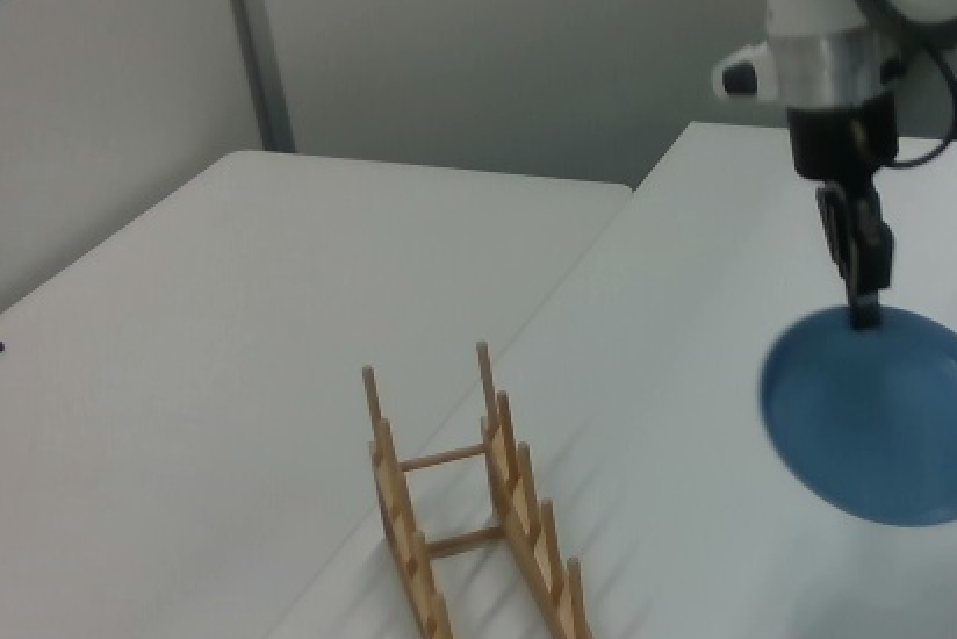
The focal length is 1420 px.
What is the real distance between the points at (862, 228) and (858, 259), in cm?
2.1
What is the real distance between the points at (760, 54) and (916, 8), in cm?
17.1
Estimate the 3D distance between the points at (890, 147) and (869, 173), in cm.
2.4
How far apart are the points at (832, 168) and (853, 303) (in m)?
0.118
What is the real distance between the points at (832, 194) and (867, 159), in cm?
6.0
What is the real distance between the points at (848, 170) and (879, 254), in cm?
6.2
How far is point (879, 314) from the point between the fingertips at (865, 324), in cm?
1.7
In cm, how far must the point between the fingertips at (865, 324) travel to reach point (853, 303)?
2.7
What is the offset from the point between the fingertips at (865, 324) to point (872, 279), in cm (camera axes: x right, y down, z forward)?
-0.5, -2.5, -5.5
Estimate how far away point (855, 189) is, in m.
0.992
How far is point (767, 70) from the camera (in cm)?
97.6
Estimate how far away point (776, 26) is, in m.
0.951
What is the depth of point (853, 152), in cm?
97.9
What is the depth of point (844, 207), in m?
1.011
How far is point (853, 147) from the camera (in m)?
0.977
